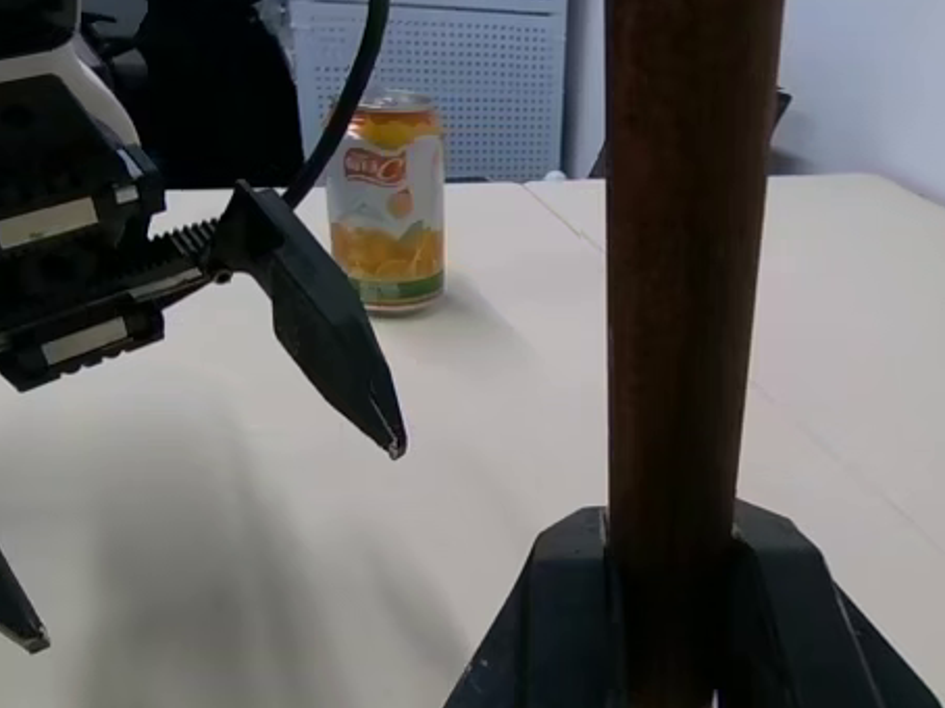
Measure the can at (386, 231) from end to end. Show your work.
True size ≈ 11.1 cm
Edges: (386, 90), (386, 311)
Size in the image = 311 - 90 = 221 px
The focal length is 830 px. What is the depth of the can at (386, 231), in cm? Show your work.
Distance from the camera = focal length × true size / size in the image = 830 × 11.1 / 221 = 41.7 cm
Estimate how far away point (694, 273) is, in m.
0.07
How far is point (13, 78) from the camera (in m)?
0.16
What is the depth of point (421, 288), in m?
0.45
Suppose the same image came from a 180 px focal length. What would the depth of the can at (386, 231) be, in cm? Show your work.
Distance from the camera = focal length × true size / size in the image = 180 × 11.1 / 221 = 9.0 cm
